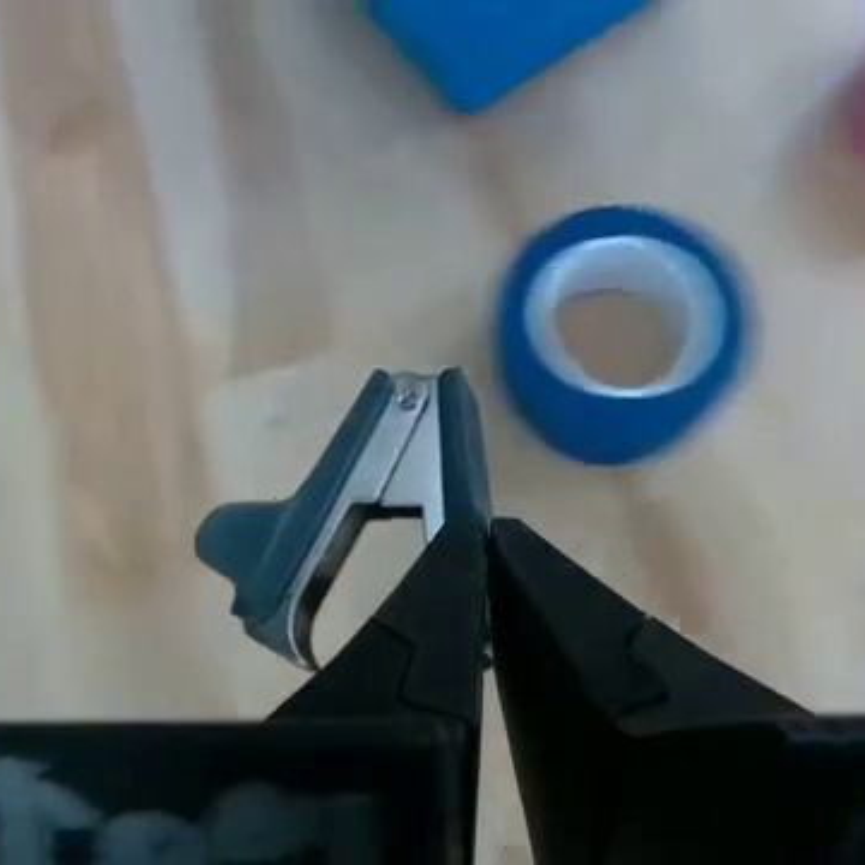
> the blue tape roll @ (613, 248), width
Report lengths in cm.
6.1
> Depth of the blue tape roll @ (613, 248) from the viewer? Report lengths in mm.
194
